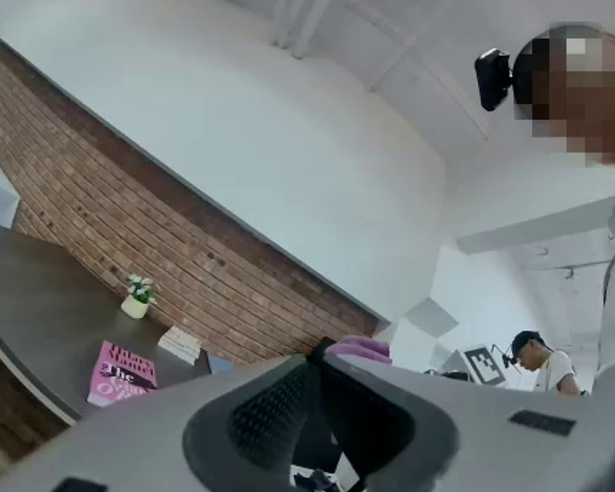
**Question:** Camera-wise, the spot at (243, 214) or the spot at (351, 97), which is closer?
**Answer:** The spot at (243, 214)

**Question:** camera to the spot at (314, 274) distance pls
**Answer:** 1.20 metres

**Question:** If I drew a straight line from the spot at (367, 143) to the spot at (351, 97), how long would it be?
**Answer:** 0.47 metres

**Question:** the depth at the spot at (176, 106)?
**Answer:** 1.03 metres

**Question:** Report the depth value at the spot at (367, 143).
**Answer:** 1.50 metres

